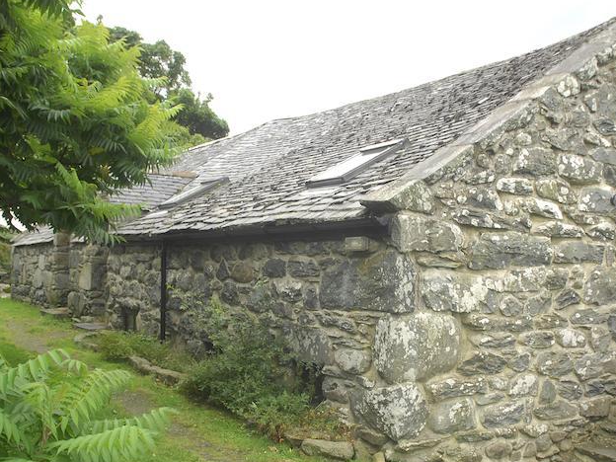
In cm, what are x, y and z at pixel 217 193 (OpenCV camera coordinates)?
(-152, -62, 1186)

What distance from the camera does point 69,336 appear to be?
13386 millimetres

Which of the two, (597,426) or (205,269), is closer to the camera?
(597,426)

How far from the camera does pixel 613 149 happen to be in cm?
763

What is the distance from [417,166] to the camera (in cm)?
678

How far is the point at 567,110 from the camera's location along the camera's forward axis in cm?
730

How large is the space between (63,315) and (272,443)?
10.1m

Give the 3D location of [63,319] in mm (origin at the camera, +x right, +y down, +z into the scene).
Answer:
(-5360, 1972, 15515)

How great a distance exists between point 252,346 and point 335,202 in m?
2.11

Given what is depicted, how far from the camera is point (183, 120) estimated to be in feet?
106

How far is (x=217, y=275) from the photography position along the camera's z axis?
376 inches

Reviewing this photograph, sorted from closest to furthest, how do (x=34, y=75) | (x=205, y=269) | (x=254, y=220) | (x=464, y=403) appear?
(x=34, y=75) < (x=464, y=403) < (x=254, y=220) < (x=205, y=269)

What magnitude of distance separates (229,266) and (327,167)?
74.9 inches

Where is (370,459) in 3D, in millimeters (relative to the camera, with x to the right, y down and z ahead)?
(608, 2223, 6450)

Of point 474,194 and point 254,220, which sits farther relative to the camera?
point 254,220

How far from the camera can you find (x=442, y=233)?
21.1 feet

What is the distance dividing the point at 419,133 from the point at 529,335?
9.94 ft

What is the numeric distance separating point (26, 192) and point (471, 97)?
5749 mm

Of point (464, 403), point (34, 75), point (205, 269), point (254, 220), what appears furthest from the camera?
point (205, 269)

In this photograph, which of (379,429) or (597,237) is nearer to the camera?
(379,429)

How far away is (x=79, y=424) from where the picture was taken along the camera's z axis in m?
3.78

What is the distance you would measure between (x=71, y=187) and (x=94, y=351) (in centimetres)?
663

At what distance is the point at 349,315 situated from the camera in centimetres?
683
